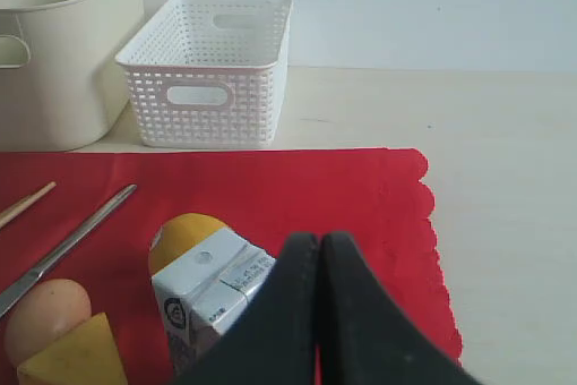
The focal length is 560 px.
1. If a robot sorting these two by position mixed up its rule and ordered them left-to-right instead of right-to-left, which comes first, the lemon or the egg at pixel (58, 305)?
the egg
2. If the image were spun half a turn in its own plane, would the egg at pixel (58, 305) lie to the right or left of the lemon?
right
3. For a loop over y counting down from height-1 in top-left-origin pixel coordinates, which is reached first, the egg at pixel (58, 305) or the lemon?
the egg
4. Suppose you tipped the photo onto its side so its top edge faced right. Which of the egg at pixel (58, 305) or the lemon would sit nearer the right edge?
the lemon
